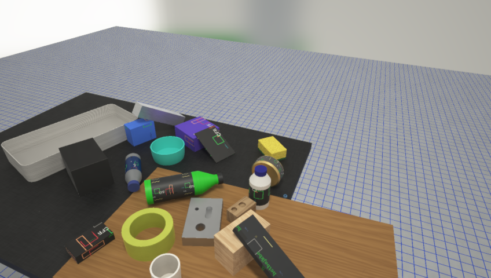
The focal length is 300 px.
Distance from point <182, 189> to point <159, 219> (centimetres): 9.8
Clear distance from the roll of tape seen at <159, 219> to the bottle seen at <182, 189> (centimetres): 4.4
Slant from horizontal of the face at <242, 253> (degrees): 90
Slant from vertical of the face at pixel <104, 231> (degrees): 90
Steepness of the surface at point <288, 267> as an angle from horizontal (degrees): 23
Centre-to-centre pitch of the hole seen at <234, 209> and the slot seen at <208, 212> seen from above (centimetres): 6.1
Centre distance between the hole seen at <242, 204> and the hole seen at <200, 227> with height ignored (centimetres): 11.3
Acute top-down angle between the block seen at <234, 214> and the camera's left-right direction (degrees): 47
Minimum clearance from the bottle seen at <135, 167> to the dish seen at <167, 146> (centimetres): 3.4
